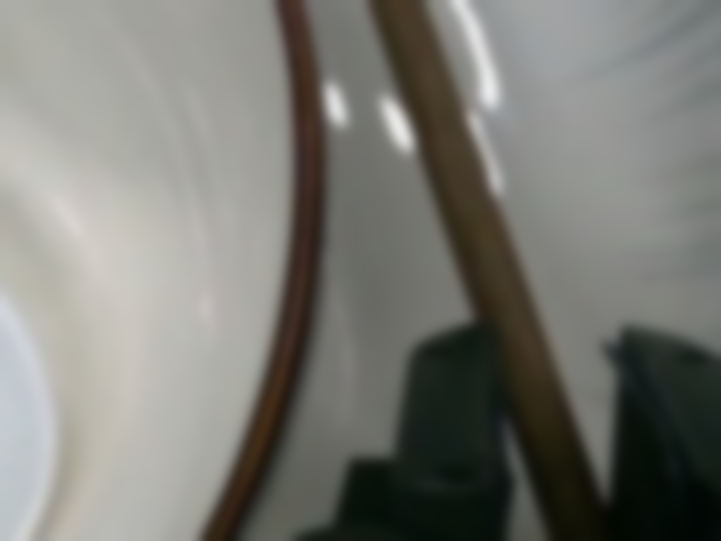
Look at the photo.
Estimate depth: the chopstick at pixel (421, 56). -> 4.4 inches
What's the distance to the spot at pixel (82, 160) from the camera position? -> 5.3 inches
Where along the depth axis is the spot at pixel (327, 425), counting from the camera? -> 5.3 inches
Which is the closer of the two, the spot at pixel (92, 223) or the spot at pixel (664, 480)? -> The spot at pixel (664, 480)
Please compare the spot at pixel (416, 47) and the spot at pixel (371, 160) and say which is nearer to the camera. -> The spot at pixel (416, 47)
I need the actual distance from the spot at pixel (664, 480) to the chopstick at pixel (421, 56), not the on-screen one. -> 2.2 inches
